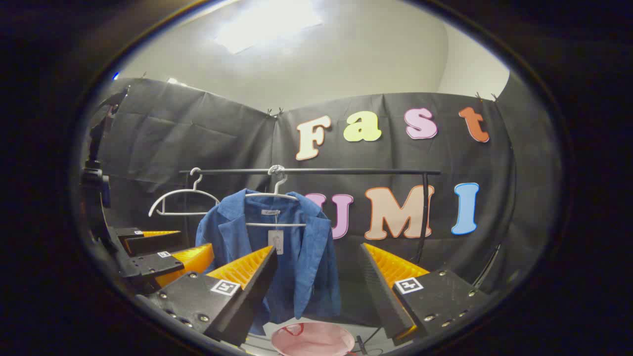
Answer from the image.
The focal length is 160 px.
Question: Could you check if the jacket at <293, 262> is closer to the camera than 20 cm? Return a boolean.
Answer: False

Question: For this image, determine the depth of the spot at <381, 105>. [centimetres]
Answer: 88 cm

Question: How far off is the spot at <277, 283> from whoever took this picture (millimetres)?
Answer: 432 mm

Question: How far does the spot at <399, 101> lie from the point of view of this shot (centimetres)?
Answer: 82 cm

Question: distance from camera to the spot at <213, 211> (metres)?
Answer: 0.34 m

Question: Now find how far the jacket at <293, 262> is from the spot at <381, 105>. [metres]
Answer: 1.11 m

